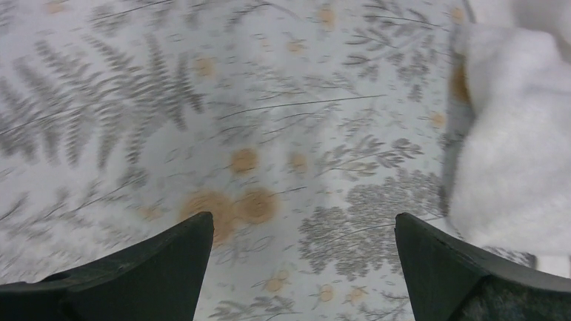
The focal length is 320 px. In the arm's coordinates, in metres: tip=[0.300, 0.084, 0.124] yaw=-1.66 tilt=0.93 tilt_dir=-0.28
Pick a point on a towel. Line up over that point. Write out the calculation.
Towel: at (534, 199)
Spot straight below the gripper: (267, 205)
Offset right in the picture: about 0.210 m
Offset up in the picture: about 0.005 m
Picture right, in the arm's axes = (cos(yaw), sin(yaw)) = (cos(-1.66), sin(-1.66)) = (-0.089, -0.996)
Picture up, in the arm's axes = (-sin(yaw), cos(yaw)) = (0.996, -0.089)
Move = offset right * picture right + offset up * picture up = 0.210 * (-0.089, -0.996) + 0.005 * (0.996, -0.089) = (-0.014, -0.210) m
New position = tip + move = (0.300, 0.084) + (-0.014, -0.210) = (0.286, -0.126) m
Length of the move = sqrt((-0.014)^2 + (-0.210)^2) = 0.210 m
Lined up before the move (within 0.02 m)? 0.210 >= 0.02, so no
